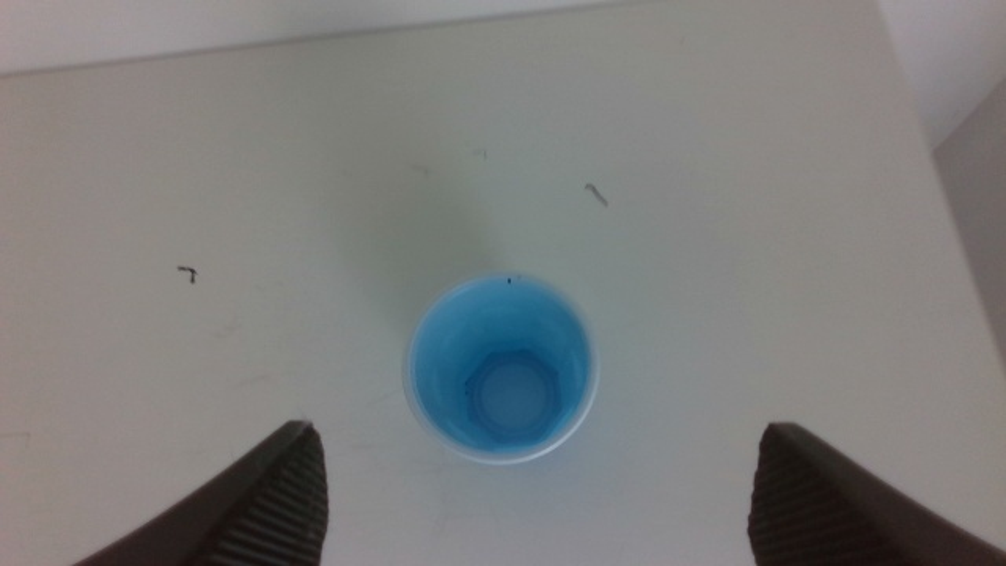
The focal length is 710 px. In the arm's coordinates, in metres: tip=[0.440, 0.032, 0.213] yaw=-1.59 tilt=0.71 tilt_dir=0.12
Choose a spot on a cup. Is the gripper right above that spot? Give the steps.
Cup: pixel (503, 370)
Going straight down, the gripper lands at: (574, 516)
Gap right in the picture ≈ -0.031 m
Gap up in the picture ≈ 0.065 m
Picture right, in the arm's axes = (cos(yaw), sin(yaw)) = (cos(-1.59), sin(-1.59)) = (-0.019, -1.000)
Picture up, in the arm's axes = (-sin(yaw), cos(yaw)) = (1.000, -0.019)
Move = gap right · picture right + gap up · picture up = -0.031 · (-0.019, -1.000) + 0.065 · (1.000, -0.019) = (0.066, 0.030) m
Target = tip + move = (0.440, 0.032) + (0.066, 0.030) = (0.506, 0.062) m
Length of the move = √(0.066² + 0.030²) = 0.072 m
Lined up (within 0.02 m)? 0.072 ≥ 0.02, so no
